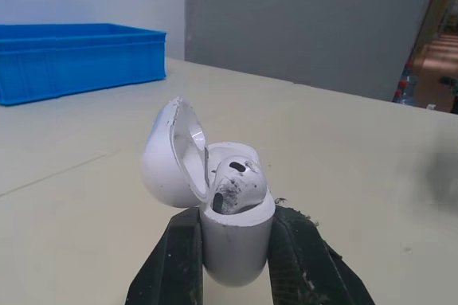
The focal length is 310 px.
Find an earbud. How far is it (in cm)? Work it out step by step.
Location: (239, 186)
Edges: (239, 156), (239, 212)
Span in the image = 212 − 156 = 56 px
Actual span ≈ 1.5 cm
Distance = focal length × actual span ÷ span in the image = 310 × 1.5 ÷ 56 = 8.3 cm
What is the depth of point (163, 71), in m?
0.579
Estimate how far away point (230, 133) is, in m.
0.368
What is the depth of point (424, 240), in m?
0.214
